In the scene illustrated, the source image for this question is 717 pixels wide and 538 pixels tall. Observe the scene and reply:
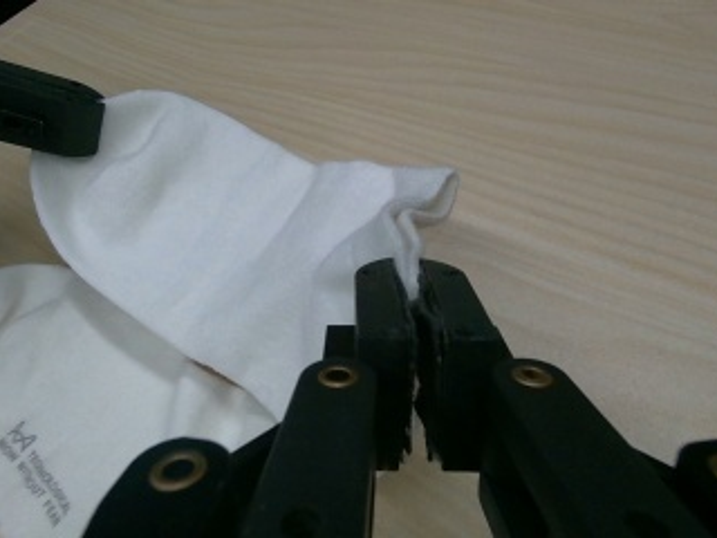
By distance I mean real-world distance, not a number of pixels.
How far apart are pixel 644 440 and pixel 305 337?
0.101 metres

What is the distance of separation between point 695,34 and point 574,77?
57mm

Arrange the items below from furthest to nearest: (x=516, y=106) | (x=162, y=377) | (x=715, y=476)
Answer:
(x=516, y=106) > (x=162, y=377) > (x=715, y=476)

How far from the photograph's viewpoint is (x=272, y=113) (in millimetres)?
250

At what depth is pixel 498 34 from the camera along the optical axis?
245mm

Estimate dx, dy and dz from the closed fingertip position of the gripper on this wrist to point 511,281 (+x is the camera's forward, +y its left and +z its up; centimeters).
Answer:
(5.6, -4.4, 0.2)

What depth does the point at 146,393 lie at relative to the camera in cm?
17.2

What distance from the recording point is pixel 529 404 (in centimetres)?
6.5

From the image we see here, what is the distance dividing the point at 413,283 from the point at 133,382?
0.407ft

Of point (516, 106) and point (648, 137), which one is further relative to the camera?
point (516, 106)

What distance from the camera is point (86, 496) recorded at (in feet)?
0.520

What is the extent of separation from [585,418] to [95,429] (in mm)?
167

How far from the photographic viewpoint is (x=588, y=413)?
0.063 metres

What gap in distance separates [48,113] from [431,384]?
17.2 centimetres

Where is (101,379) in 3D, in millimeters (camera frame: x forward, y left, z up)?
(180, 95, -41)

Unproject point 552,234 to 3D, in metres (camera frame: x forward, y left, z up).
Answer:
(0.175, -0.070, 0.013)

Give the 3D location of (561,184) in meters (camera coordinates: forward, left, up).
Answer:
(0.186, -0.078, 0.032)

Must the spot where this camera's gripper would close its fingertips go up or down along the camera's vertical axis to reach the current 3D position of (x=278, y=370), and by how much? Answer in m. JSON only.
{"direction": "down", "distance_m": 0.027}

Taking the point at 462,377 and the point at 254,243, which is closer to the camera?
the point at 462,377

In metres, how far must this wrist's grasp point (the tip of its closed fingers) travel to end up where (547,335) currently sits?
0.068

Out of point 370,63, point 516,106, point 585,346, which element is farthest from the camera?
point 370,63

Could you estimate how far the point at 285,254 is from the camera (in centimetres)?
17.9

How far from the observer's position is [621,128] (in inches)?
7.68

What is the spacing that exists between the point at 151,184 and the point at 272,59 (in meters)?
0.126

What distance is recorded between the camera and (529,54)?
0.232m

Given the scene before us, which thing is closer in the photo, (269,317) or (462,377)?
(462,377)

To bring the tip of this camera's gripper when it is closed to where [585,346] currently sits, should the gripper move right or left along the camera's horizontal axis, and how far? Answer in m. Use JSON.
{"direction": "right", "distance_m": 0.061}
